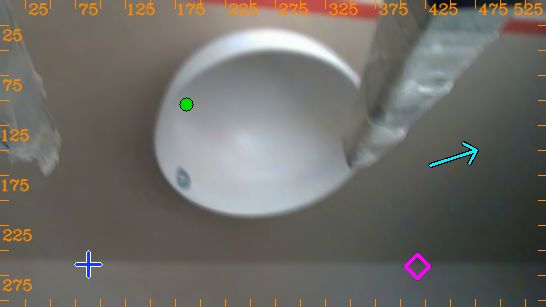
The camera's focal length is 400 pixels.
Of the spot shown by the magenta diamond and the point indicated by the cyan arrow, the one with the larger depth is the spot shown by the magenta diamond.
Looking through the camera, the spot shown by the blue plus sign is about 37.1 cm away.
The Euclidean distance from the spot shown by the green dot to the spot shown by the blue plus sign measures 23.4 cm.
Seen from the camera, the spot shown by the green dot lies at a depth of 23.2 cm.
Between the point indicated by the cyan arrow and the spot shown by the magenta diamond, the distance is 16.6 cm.
